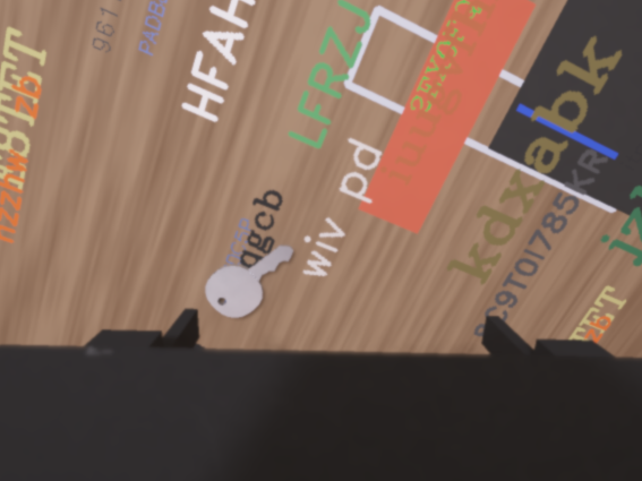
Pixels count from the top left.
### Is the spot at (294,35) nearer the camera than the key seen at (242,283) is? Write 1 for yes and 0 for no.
1

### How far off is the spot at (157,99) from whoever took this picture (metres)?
0.146 m

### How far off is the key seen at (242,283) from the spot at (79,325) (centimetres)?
8.1 cm

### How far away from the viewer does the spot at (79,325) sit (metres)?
0.173 m

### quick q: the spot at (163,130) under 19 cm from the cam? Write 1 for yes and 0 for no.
1

